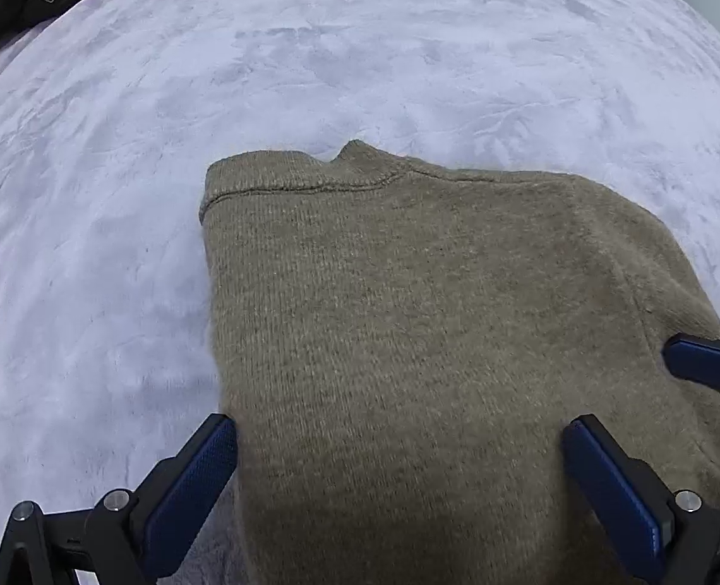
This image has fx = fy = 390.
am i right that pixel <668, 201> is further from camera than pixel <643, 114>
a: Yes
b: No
b

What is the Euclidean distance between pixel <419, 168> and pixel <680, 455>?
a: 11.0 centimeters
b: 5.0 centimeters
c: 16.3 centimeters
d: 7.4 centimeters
c

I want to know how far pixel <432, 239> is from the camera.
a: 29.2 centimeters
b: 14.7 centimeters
b

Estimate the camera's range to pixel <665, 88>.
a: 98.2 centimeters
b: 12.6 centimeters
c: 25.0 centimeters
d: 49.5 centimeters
c

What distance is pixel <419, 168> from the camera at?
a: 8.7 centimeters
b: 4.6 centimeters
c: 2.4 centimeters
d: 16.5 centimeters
d

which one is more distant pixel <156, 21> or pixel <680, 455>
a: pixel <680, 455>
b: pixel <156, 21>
b

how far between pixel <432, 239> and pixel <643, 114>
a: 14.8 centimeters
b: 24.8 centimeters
b

